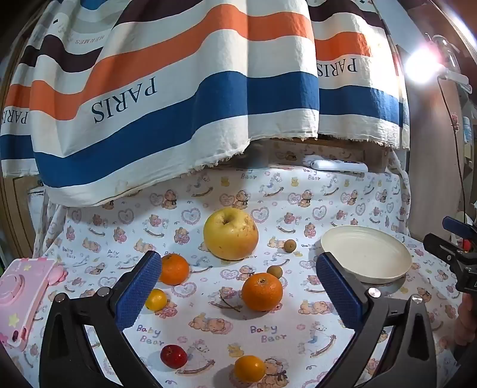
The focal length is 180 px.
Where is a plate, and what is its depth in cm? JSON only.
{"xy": [378, 259], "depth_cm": 25.5}
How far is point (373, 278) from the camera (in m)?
0.185
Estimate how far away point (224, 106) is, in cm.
20.3
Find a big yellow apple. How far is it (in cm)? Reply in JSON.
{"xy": [231, 232], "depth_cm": 26.8}
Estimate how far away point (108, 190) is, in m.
0.237
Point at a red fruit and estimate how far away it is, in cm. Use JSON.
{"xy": [173, 350], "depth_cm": 11.7}
